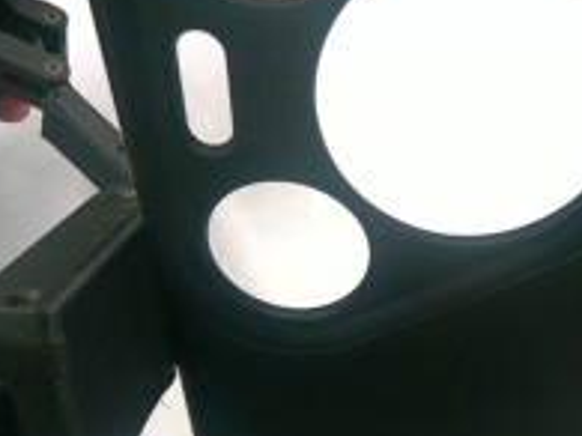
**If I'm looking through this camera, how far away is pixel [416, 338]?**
around 7.8 centimeters

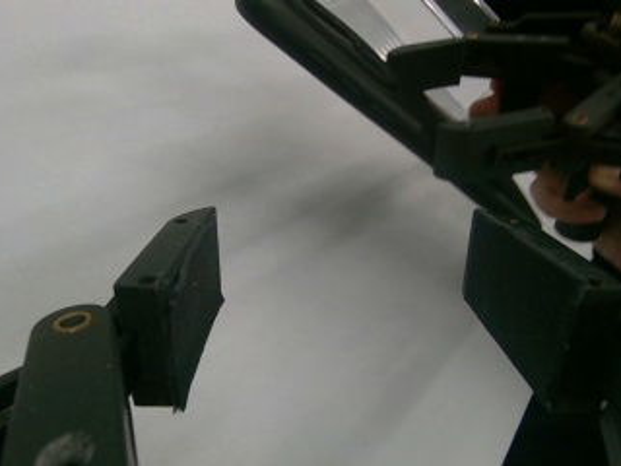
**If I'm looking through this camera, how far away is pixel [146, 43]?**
around 24.9 centimeters

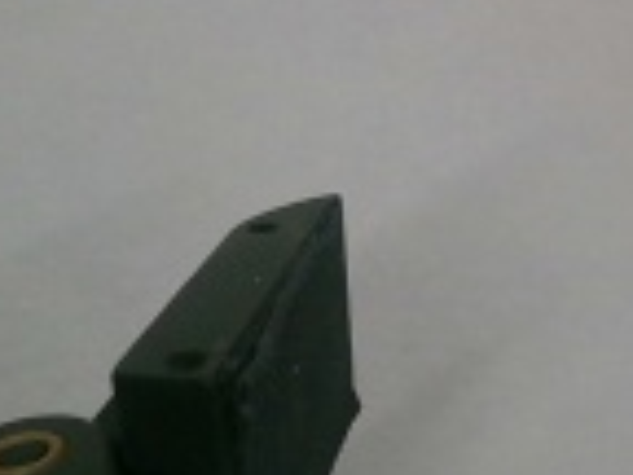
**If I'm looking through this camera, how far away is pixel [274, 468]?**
around 8.0 centimeters

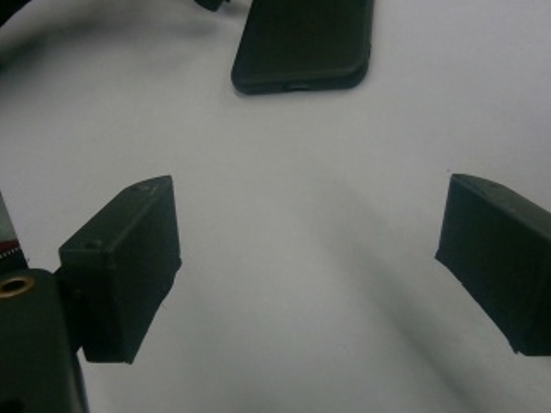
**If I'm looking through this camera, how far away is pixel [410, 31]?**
around 20.4 centimeters

